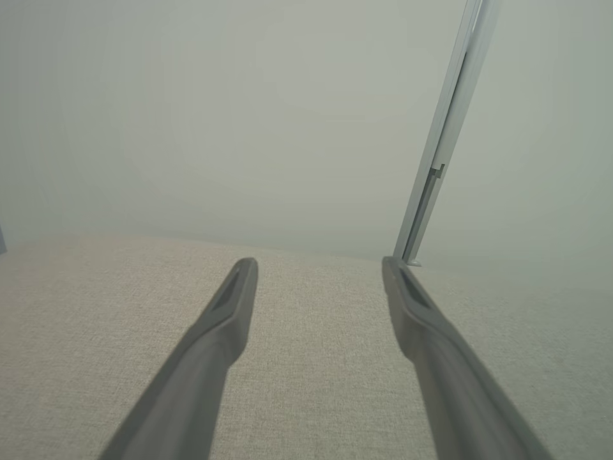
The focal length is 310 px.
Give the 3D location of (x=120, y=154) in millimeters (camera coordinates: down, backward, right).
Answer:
(-156, -679, -389)

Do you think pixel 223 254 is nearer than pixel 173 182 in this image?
Yes

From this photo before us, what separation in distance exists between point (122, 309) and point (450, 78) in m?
0.73

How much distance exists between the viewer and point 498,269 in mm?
836

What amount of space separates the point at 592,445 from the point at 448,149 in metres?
0.63

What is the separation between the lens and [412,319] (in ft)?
0.25

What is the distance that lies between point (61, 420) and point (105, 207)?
616mm

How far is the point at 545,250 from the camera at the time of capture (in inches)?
32.16

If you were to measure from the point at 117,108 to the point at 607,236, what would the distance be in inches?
49.20

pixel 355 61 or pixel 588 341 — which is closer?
pixel 588 341

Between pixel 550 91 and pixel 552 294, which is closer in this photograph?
pixel 552 294

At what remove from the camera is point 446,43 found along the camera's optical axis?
64.1cm

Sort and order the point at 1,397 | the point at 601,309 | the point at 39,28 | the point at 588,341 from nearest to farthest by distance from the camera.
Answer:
the point at 1,397
the point at 588,341
the point at 601,309
the point at 39,28

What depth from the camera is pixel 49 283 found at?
0.34 metres

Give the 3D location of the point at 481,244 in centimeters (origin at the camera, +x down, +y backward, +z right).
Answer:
(3.8, -81.1, 46.7)

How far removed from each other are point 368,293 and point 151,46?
23.78 inches

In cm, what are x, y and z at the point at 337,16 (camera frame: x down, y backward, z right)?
(-41.3, -61.4, 6.0)

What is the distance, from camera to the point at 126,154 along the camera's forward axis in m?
0.68

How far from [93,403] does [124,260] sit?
214 millimetres

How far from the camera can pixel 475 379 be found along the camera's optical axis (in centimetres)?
6.0

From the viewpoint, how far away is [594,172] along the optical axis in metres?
0.74

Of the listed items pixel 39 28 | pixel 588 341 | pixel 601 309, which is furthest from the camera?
pixel 39 28

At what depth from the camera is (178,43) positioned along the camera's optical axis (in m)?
0.61
